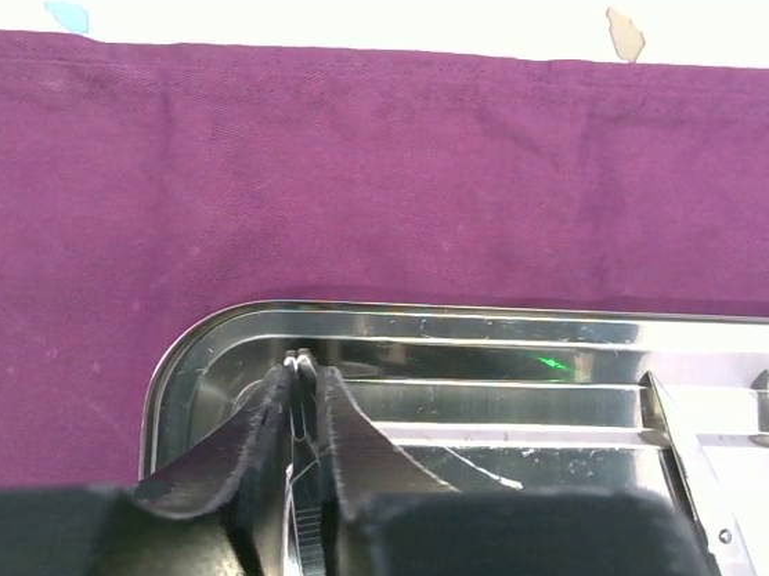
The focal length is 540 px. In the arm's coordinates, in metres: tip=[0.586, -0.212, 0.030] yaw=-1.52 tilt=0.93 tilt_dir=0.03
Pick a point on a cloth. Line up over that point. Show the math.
Cloth: at (91, 194)
Spot straight below the gripper: (305, 373)
Gap right in the picture: about -0.062 m
Gap up in the picture: about 0.051 m
Picture right, in the arm's axes = (cos(yaw), sin(yaw)) = (cos(-1.52), sin(-1.52)) = (0.051, -0.999)
Picture up, in the arm's axes = (-sin(yaw), cos(yaw)) = (0.999, 0.051)
Move = gap right * picture right + gap up * picture up = -0.062 * (0.051, -0.999) + 0.051 * (0.999, 0.051) = (0.048, 0.065) m
New position = tip + move = (0.586, -0.212) + (0.048, 0.065) = (0.634, -0.147) m
Length of the move = sqrt(0.048^2 + 0.065^2) = 0.081 m
Lined up before the move (within 0.02 m)? 0.081 >= 0.02, so no
